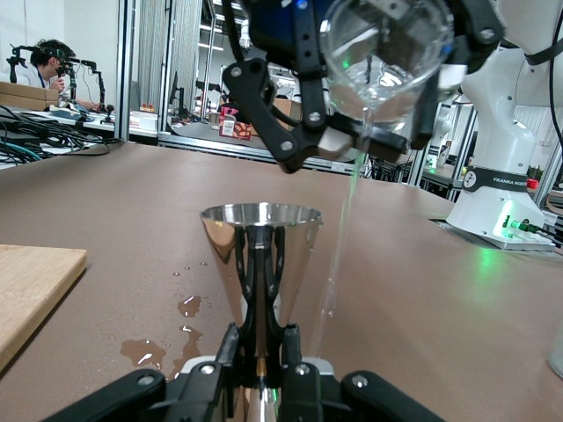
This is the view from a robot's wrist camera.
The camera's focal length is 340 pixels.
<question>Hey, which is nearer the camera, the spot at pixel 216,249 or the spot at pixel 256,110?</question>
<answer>The spot at pixel 216,249.</answer>
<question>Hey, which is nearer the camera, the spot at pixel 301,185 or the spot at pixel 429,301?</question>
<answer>The spot at pixel 429,301.</answer>
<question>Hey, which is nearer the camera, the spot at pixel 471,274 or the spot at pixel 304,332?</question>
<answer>The spot at pixel 304,332.</answer>
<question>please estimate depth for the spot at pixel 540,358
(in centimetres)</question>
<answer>32.7 cm.</answer>
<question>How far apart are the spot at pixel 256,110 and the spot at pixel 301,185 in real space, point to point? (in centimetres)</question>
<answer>80.6 cm.</answer>
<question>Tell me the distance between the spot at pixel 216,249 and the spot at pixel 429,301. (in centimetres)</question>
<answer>35.8 cm.</answer>
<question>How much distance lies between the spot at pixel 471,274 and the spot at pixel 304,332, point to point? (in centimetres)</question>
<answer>34.9 cm.</answer>
